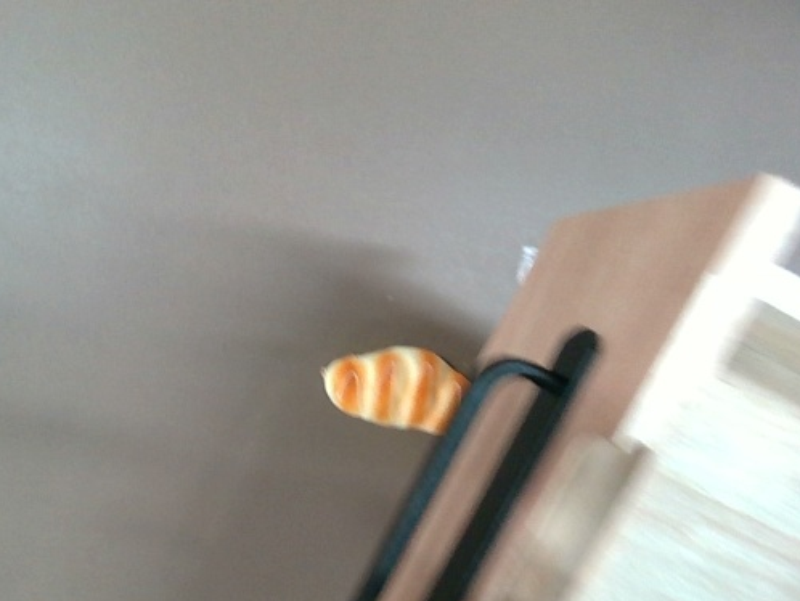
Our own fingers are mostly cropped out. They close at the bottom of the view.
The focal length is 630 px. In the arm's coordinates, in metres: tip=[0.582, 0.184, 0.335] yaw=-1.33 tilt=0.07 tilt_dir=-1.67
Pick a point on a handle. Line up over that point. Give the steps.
Handle: pixel (402, 537)
Where the gripper would land: (264, 381)
Offset right in the picture: about 0.052 m
Offset up in the picture: about -0.018 m
Picture right, in the arm's axes = (cos(yaw), sin(yaw)) = (cos(-1.33), sin(-1.33)) = (0.238, -0.971)
Picture up, in the arm's axes = (-sin(yaw), cos(yaw)) = (0.971, 0.238)
Move = offset right * picture right + offset up * picture up = 0.052 * (0.238, -0.971) + (-0.018) * (0.971, 0.238) = (-0.005, -0.055) m
Goal = tip + move = (0.582, 0.184) + (-0.005, -0.055) = (0.577, 0.129) m
Length of the move = sqrt((-0.005)^2 + (-0.055)^2) = 0.055 m
Lined up before the move (within 0.02 m)? 0.055 >= 0.02, so no
